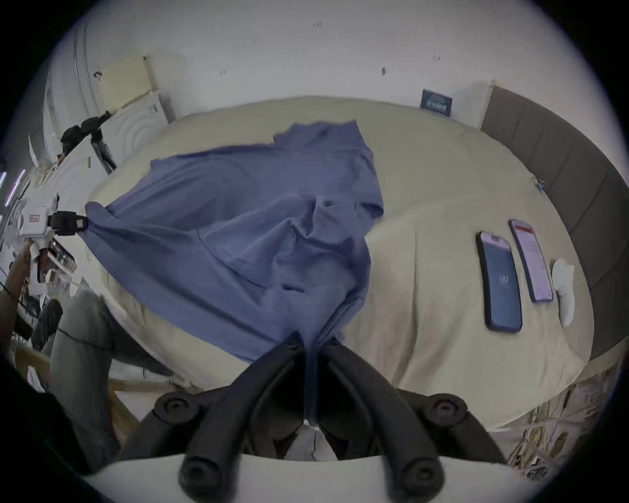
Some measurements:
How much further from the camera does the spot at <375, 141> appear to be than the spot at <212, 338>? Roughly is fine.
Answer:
Roughly 9 inches farther from the camera.
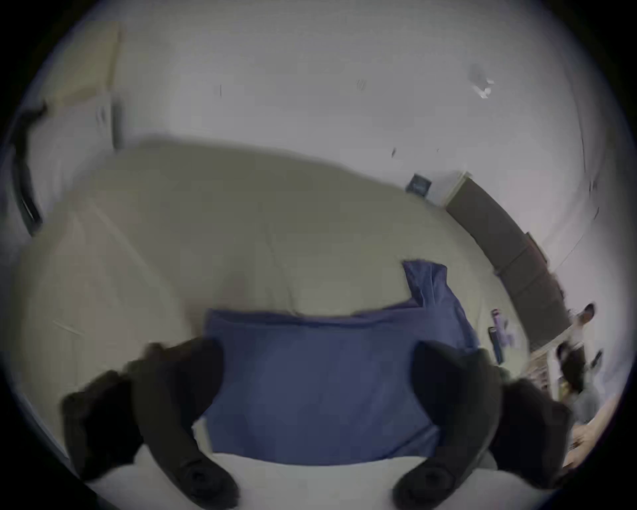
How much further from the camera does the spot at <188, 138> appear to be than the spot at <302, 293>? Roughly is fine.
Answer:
Roughly 12 inches farther from the camera.
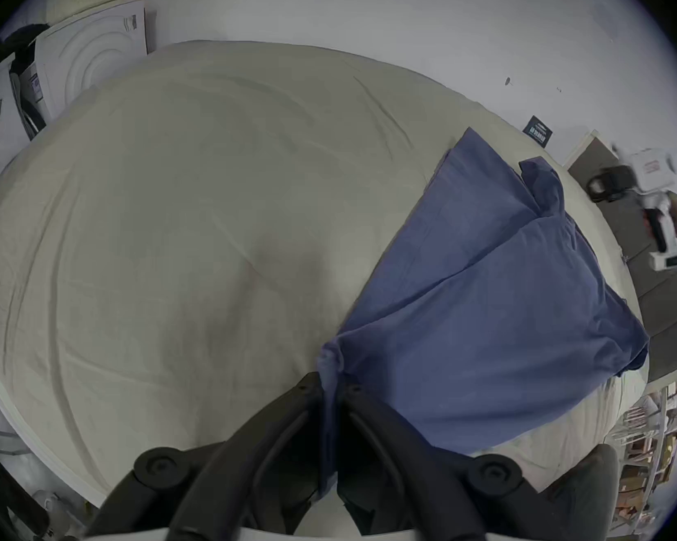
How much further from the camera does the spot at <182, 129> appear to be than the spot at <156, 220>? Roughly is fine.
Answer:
Roughly 2 inches farther from the camera.
